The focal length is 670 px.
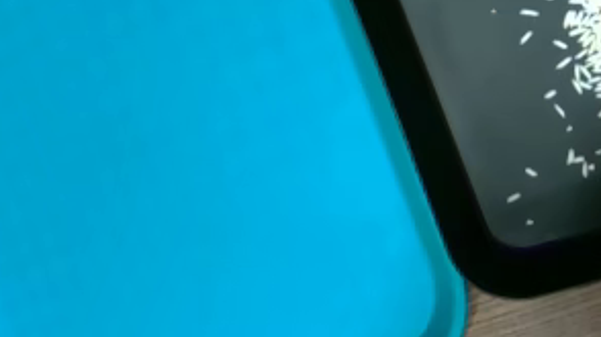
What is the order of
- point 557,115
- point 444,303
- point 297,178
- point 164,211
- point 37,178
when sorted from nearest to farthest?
point 557,115
point 444,303
point 297,178
point 164,211
point 37,178

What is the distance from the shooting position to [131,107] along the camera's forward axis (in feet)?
1.11

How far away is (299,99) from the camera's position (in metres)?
0.30

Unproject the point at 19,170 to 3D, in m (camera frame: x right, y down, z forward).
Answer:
(-0.155, 0.001, 0.373)

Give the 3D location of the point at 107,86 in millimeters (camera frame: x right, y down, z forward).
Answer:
(-98, -42, 344)

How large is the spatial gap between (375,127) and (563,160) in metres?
0.08

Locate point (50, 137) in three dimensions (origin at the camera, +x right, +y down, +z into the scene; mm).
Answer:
(-134, -16, 362)

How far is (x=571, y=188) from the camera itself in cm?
26.6

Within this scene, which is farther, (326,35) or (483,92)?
(326,35)

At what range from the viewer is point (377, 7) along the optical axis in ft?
0.93

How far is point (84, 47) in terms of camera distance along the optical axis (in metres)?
0.35

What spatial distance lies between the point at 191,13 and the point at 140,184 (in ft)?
0.30

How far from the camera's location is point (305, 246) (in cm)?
31.3

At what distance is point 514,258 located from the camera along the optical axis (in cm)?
27.7

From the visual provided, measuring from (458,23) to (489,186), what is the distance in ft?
0.23

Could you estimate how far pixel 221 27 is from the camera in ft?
1.03

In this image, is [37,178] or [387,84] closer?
[387,84]

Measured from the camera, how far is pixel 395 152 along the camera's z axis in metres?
0.29

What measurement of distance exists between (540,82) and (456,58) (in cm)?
3.5

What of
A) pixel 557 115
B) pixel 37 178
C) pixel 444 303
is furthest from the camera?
pixel 37 178

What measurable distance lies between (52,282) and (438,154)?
9.03 inches

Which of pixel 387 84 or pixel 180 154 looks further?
pixel 180 154

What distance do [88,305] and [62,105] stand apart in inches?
4.32
